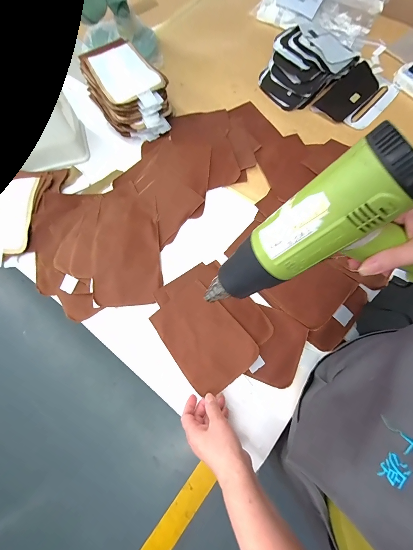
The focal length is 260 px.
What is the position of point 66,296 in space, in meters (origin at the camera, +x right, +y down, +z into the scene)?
(-0.285, 0.044, 0.535)

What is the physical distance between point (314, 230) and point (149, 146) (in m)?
0.565

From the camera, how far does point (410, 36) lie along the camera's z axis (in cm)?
76.5

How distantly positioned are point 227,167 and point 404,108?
1.707 ft

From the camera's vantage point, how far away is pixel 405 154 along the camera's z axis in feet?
0.595

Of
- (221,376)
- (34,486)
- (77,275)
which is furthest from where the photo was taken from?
(34,486)

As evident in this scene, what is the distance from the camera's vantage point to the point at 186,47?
76.4 centimetres

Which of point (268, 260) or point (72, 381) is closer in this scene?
point (268, 260)

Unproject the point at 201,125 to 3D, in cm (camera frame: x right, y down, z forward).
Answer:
(-1.3, -38.2, 67.2)

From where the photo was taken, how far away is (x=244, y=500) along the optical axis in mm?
309

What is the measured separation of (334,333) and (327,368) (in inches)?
4.51

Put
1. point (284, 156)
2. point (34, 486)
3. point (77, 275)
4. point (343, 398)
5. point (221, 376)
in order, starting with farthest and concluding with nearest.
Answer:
point (34, 486)
point (284, 156)
point (77, 275)
point (221, 376)
point (343, 398)

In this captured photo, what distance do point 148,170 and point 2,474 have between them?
1.760m

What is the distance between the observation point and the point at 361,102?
0.678 meters

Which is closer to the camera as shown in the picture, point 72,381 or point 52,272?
point 52,272

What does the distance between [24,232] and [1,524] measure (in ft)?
4.808

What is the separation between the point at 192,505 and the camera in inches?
41.61

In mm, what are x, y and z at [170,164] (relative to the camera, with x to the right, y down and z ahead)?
(-83, -256, 609)

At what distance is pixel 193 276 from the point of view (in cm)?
53.2

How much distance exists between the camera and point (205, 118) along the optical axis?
68.7cm

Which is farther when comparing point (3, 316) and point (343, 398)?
point (3, 316)

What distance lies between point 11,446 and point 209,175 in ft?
6.096

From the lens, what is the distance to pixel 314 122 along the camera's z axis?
670 millimetres
